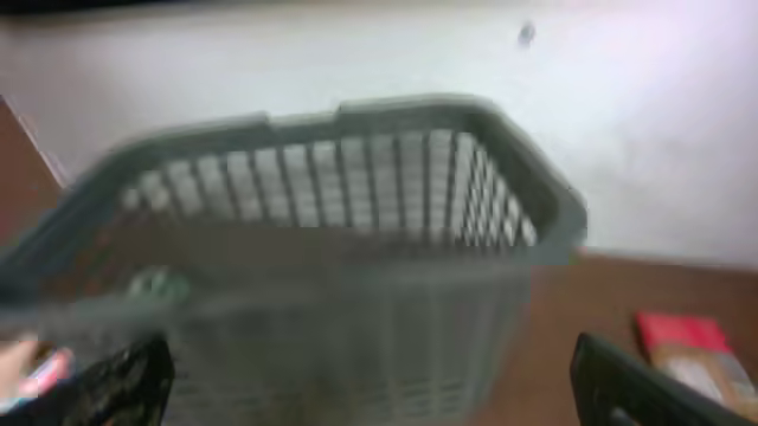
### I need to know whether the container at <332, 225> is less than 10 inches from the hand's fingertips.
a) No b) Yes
a

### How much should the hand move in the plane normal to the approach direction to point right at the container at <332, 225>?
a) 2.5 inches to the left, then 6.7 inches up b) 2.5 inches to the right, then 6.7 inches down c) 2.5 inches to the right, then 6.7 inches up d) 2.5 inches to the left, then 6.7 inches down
d

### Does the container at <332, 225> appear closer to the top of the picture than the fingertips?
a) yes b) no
a

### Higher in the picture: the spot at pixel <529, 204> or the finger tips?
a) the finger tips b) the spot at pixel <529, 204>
b

